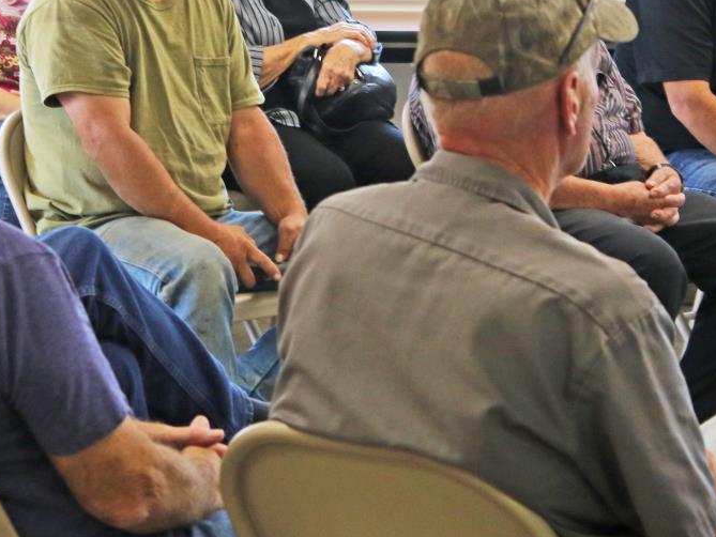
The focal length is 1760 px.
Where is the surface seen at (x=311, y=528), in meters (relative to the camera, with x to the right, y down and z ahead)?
(-0.05, 0.26, 1.76)

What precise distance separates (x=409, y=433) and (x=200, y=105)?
207 cm

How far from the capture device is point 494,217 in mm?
1759

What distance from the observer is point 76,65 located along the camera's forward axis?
11.3 ft

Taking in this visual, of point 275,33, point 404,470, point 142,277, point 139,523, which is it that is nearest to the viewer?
point 404,470

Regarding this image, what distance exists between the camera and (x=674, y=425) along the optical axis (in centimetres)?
170

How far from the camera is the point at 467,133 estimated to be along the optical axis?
184 cm

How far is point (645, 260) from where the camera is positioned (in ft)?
11.7

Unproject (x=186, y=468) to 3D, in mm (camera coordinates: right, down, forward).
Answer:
(-197, 230, 2030)

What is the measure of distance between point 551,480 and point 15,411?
57 centimetres

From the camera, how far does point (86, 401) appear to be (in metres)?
1.86

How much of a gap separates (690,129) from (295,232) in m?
1.12

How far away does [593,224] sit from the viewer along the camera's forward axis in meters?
3.62

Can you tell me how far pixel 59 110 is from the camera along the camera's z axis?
356 centimetres

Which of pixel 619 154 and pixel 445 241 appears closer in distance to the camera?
pixel 445 241

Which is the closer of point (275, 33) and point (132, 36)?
point (132, 36)

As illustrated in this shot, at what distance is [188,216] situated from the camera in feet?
11.6

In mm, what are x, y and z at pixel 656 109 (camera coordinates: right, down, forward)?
(739, -394, 4382)

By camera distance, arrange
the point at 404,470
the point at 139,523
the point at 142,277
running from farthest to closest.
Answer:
the point at 142,277, the point at 139,523, the point at 404,470

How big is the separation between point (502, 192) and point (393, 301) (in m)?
0.16

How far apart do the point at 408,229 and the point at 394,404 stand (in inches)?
7.1

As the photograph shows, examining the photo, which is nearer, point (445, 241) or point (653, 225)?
point (445, 241)

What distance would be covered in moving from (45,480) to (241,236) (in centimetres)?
171
